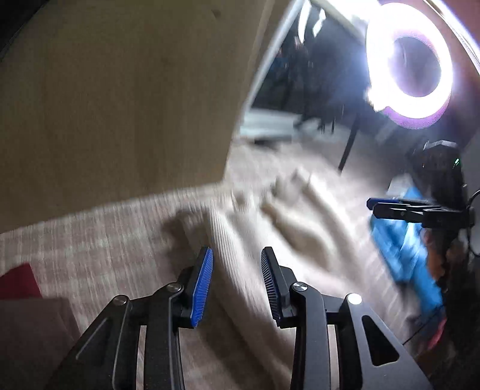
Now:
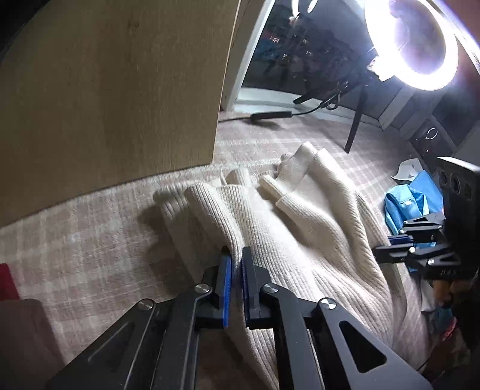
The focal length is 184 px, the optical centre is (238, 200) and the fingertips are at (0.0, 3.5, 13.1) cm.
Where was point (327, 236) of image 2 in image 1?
[318, 249]
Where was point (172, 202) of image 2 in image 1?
[193, 219]
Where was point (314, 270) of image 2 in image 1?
[306, 277]
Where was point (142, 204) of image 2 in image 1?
[164, 217]
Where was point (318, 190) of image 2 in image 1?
[311, 209]
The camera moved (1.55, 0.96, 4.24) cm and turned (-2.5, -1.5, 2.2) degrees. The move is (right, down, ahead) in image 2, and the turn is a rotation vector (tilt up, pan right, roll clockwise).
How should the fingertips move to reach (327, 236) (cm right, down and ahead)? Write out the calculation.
Same point in image 1: (318, 249)
Lens distortion: too large to triangulate
Estimated depth ~ 16.9 cm
Right of the camera ~ 9.0 cm
Down from the camera ~ 3.6 cm
From the fingertips = (right, down, depth) - fingertips = (9.0, 3.6, 16.9) - (0.0, 3.5, 13.1) = (9.0, 0.1, 3.8) cm
Between the fingers? no
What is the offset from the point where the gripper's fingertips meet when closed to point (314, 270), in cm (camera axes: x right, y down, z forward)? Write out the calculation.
Same point in image 1: (306, 277)
Lens distortion: too large to triangulate
Estimated depth ~ 14.6 cm
Right of the camera ~ 6.7 cm
Down from the camera ~ 6.2 cm
From the fingertips = (right, down, depth) - fingertips = (6.7, 6.2, 14.6) - (0.0, 3.5, 13.1) = (6.7, 2.7, 1.5) cm
Between the fingers? no
